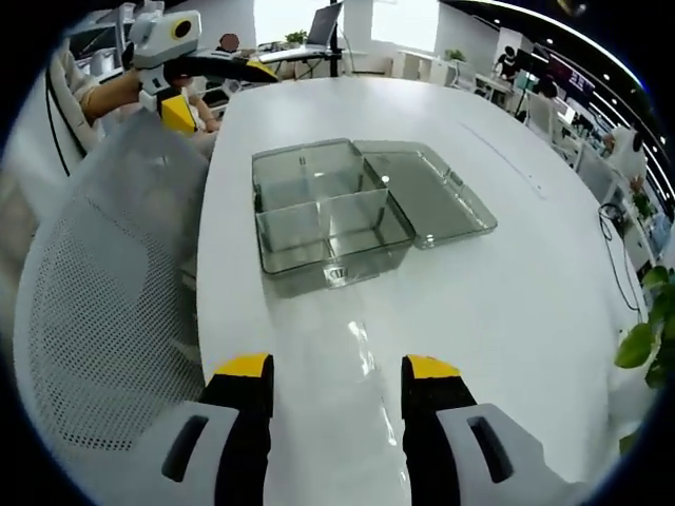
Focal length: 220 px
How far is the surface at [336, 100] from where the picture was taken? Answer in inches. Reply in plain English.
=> The image puts the surface at [336, 100] at a depth of 17.6 inches.
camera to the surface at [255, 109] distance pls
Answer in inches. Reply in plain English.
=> Looking through the camera, the surface at [255, 109] is about 16.9 inches away.
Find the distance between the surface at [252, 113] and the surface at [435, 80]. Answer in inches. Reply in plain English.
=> The segment joining the surface at [252, 113] and the surface at [435, 80] has a length of 145.5 inches.
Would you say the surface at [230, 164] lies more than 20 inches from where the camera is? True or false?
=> false
